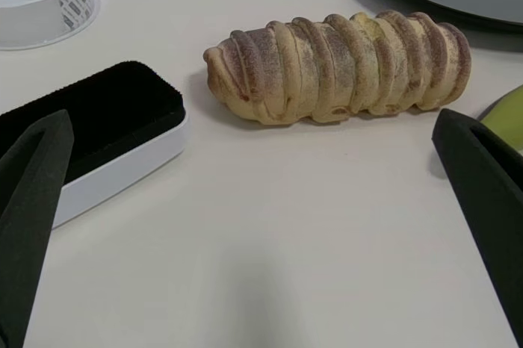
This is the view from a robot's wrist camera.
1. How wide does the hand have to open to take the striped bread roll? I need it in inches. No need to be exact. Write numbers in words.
Two inches.
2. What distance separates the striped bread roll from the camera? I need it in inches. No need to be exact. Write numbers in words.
Ten inches.
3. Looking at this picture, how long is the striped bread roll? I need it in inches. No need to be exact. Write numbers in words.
Six inches.
